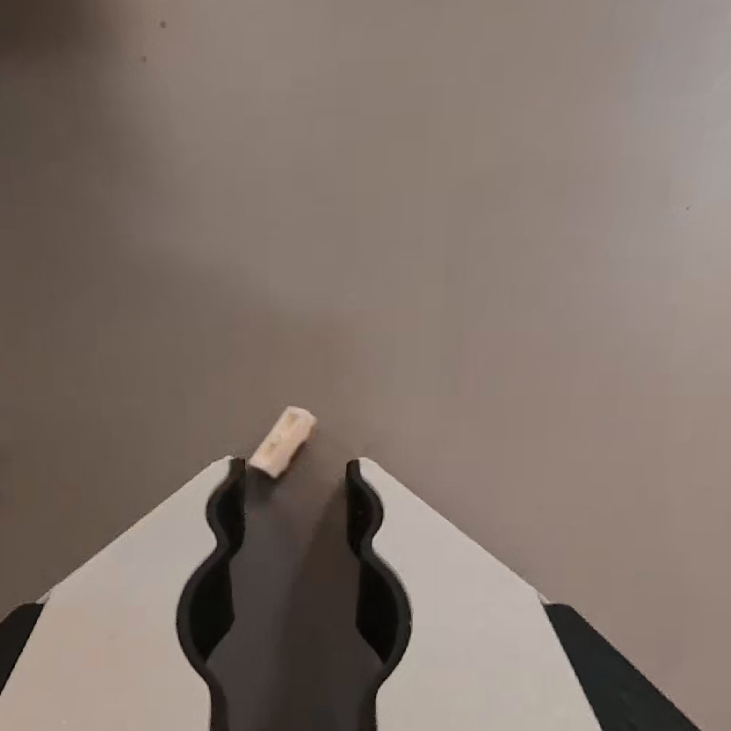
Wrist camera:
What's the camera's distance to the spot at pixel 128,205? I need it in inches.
~7.3 inches
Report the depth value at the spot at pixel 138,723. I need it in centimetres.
~6.9 centimetres
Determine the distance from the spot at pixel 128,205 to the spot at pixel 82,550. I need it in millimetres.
~88 millimetres
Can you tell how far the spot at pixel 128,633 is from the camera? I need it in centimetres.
~8.2 centimetres
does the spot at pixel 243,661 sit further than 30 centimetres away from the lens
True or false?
false
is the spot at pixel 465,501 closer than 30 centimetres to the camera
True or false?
true
